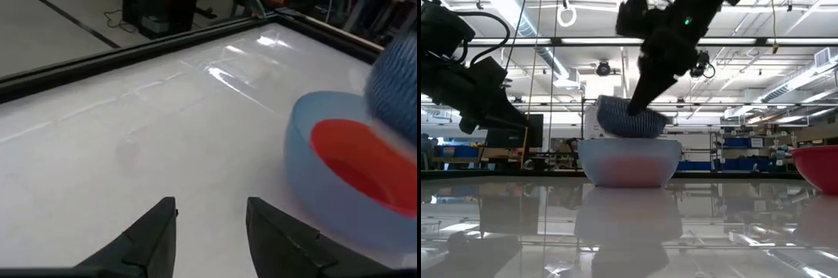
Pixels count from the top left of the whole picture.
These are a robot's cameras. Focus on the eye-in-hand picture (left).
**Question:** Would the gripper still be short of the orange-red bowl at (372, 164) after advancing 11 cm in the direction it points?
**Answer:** Yes

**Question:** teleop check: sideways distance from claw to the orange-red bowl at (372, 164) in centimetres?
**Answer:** 17.7 to the right

